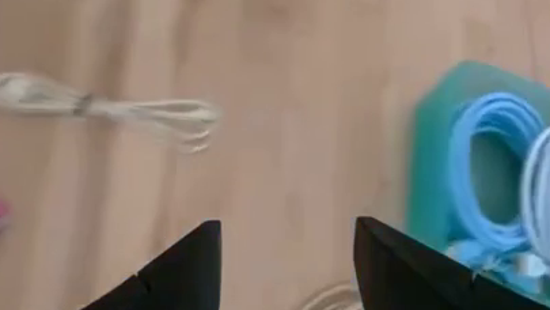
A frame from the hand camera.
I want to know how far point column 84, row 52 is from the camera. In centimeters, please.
34.4

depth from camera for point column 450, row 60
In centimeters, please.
45.1

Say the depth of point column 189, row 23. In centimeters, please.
37.8

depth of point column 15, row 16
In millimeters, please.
334

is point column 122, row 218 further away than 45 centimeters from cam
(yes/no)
no

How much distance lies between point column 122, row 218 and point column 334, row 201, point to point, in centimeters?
17.3

